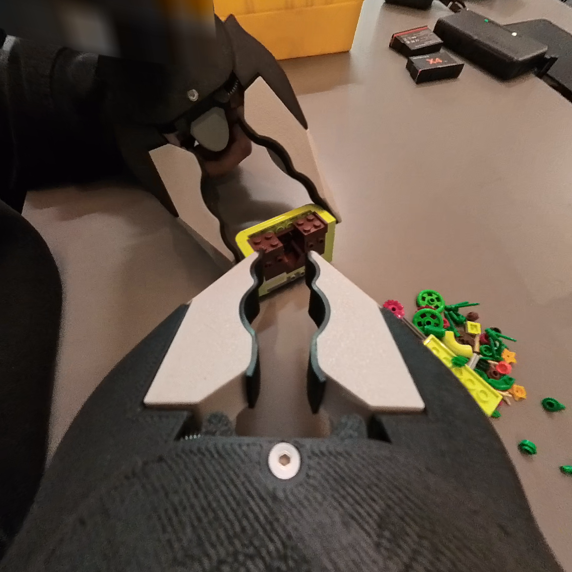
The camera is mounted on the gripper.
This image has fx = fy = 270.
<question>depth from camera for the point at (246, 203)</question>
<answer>about 23.9 cm</answer>
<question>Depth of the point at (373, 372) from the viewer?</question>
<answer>about 7.2 cm</answer>
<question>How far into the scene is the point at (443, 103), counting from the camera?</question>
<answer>about 29.8 cm</answer>
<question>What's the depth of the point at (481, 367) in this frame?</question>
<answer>about 17.1 cm</answer>
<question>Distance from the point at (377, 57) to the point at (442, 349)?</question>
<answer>about 38.4 cm</answer>
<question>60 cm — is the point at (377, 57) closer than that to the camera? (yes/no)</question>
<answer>yes</answer>
